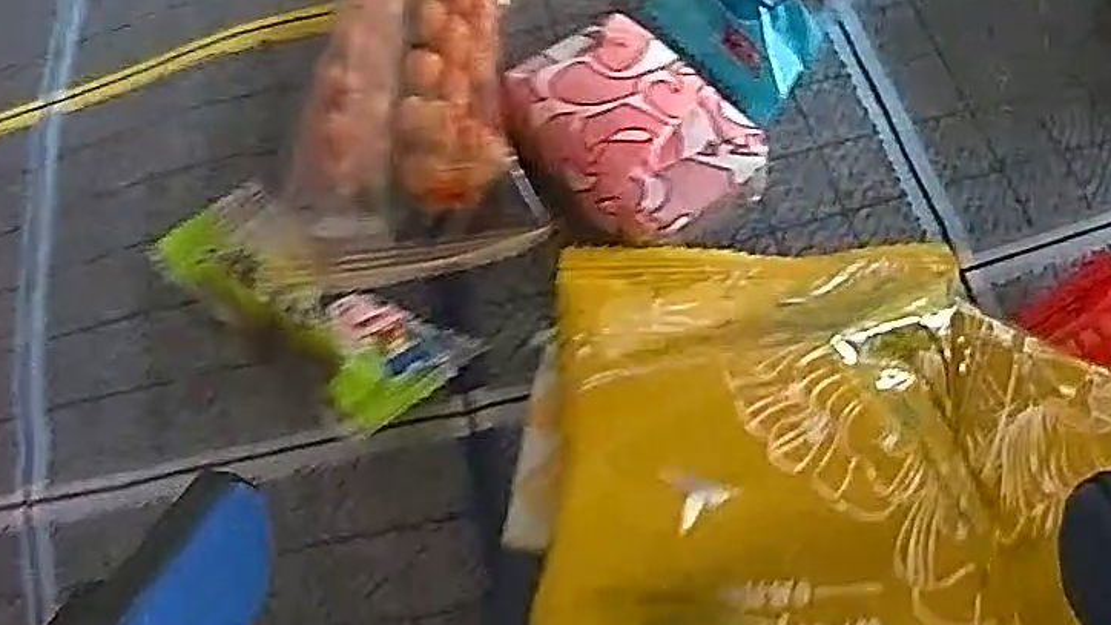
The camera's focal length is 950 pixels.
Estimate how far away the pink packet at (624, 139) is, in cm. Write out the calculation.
True span ≈ 3.6 cm
Edge pixels: (568, 196), (695, 69)
Span in the image = √((695 - 568)² + (196 - 69)²) = 180 px
Distance from the camera = focal length · true span / span in the image = 950 · 3.6 / 180 = 19.0 cm
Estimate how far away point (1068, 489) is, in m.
0.138
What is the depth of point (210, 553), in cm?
8.8
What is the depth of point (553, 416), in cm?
15.7
